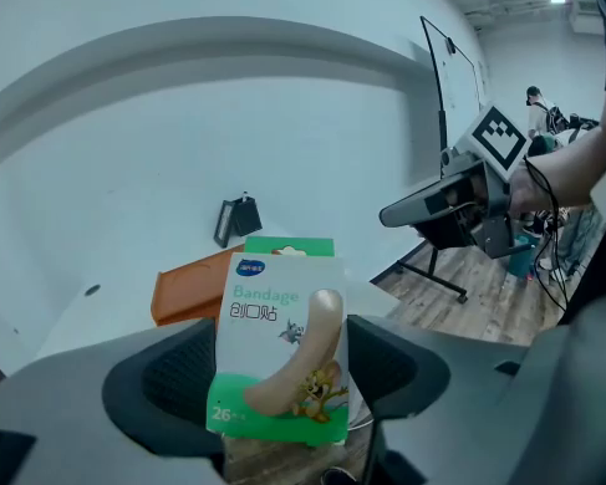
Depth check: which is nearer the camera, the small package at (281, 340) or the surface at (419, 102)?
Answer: The small package at (281, 340).
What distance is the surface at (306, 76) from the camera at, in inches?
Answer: 25.9 inches.
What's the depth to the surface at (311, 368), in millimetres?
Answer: 80 millimetres.
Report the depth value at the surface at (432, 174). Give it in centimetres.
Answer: 148.0 centimetres.
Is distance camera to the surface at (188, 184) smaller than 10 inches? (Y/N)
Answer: N.
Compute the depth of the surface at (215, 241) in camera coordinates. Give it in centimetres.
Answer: 63.7 centimetres.
